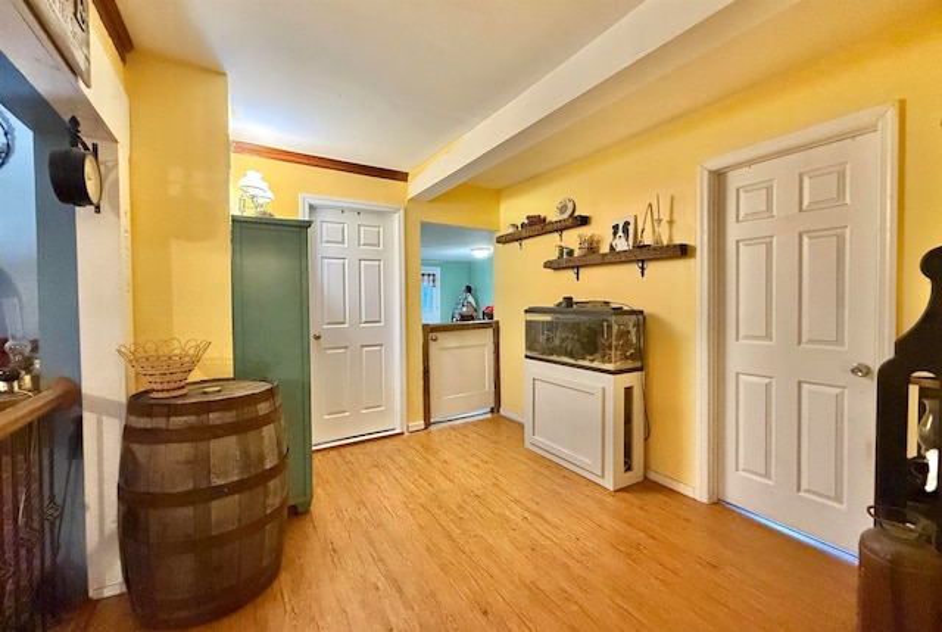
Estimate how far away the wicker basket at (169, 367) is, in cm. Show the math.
Opposite edges: (117, 353), (210, 342)
True size ≈ 34.1 cm
Size in the image = √((210 − 117)² + (353 − 342)²) = 94 px
Focal length ≈ 400 px
Distance = focal length × true size ÷ size in the image = 400 × 34.1 ÷ 94 = 145.1 cm
